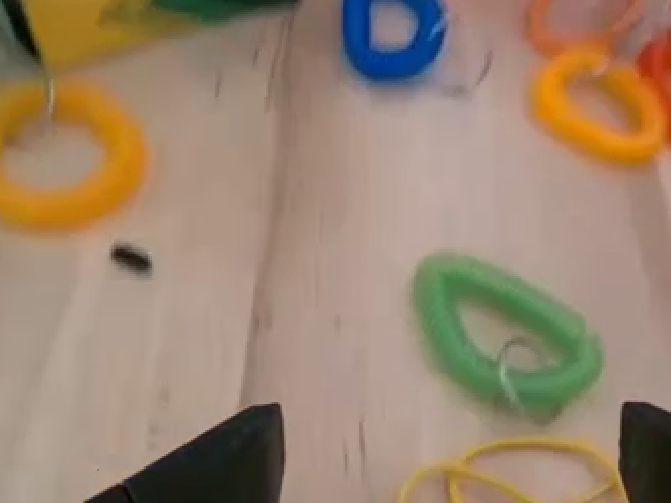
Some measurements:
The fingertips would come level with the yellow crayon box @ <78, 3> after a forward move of 12.0 cm.
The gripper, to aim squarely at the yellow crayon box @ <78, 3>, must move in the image up.
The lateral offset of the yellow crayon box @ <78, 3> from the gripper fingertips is 10.6 cm to the left.
